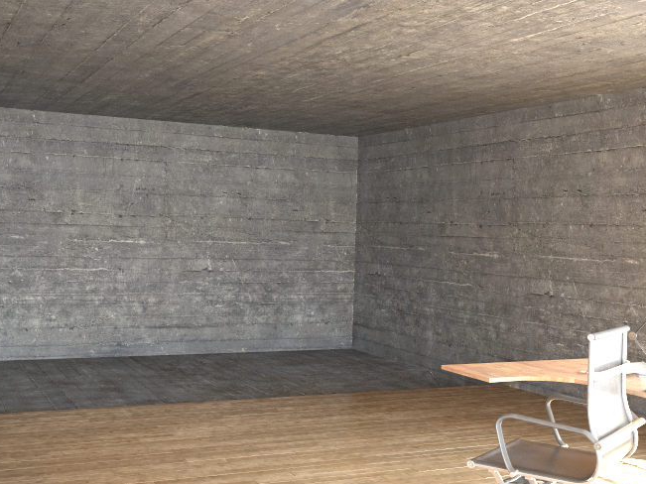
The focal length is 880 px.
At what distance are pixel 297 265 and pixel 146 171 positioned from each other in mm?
2113

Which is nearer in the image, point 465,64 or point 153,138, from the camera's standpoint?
point 465,64

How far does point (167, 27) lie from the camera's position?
507cm

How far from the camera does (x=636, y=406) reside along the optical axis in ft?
21.8

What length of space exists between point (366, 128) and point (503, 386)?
132 inches

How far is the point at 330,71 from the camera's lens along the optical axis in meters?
6.35

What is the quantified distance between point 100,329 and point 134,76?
3.57 meters

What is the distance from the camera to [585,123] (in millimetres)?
7146

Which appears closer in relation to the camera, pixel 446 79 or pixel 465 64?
pixel 465 64

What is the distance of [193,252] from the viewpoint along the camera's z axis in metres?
9.88

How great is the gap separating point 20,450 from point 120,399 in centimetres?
202

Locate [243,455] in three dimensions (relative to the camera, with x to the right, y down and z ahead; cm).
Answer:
(-47, 127, 528)

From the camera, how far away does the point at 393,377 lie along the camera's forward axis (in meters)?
8.75

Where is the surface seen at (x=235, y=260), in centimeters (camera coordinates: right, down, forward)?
(-100, 21, 1010)

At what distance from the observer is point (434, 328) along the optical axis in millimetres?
9142

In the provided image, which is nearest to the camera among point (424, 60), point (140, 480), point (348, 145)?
point (140, 480)

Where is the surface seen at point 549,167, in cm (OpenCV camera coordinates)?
(195, -65, 755)

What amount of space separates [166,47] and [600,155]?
3.56 metres

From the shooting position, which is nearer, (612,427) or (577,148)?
(612,427)

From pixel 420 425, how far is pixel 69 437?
237 centimetres

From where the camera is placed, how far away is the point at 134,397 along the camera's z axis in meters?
7.35

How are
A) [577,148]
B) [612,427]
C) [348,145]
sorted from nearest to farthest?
1. [612,427]
2. [577,148]
3. [348,145]

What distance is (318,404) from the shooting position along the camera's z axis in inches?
271
